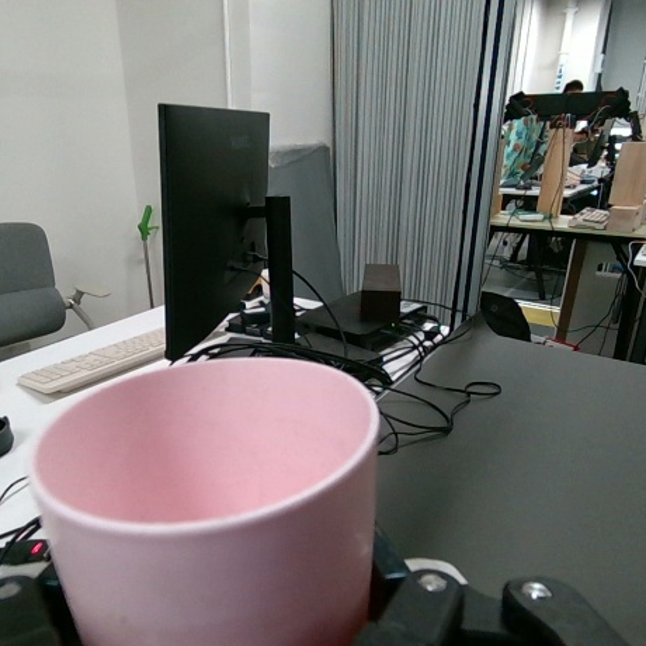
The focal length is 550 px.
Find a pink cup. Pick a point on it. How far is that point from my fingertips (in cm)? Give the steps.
Where the fingertips would meet: at (238, 548), depth ≈ 16.4 cm
Pink cup: at (204, 490), depth ≈ 14.3 cm
Ahead = object depth - fingertip depth = 14.3 - 16.4 = -2.1 cm
Right of the fingertips ≈ -0.8 cm
Down from the fingertips ≈ -2.3 cm
Distance = √(ahead² + right² + down²) = √((-2.1)² + (-0.8)² + (-2.3)²) = 3.2 cm
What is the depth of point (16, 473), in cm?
74.7
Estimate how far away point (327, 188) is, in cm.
254.3
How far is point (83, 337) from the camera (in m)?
1.247
